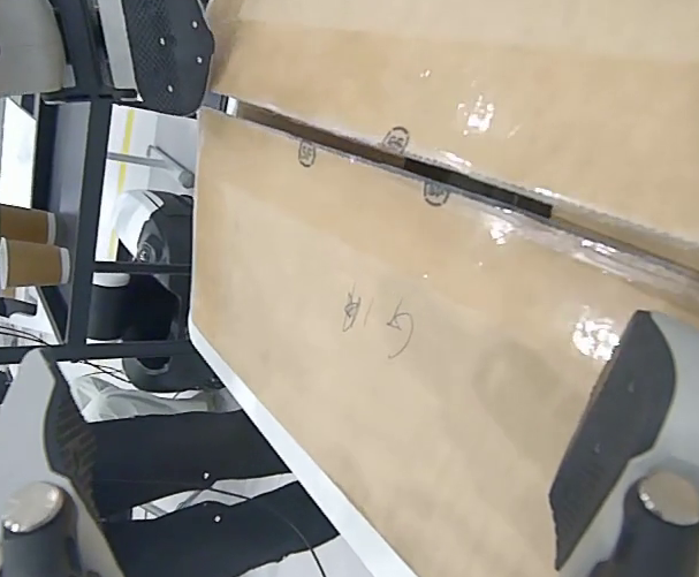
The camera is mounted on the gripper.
Operator: Give me the depth of the point at (697, 75). Answer in cm. Tell me briefly.
Robot: 10.8 cm or so.
Operator: which is deeper the point at (378, 7) or the point at (279, 423)
Tell me briefly.
Robot: It's the point at (279, 423).
Operator: How far does the point at (2, 439) lie from the point of view of this shot (cm)? Tell me briefly.
Robot: It's 9.2 cm away.
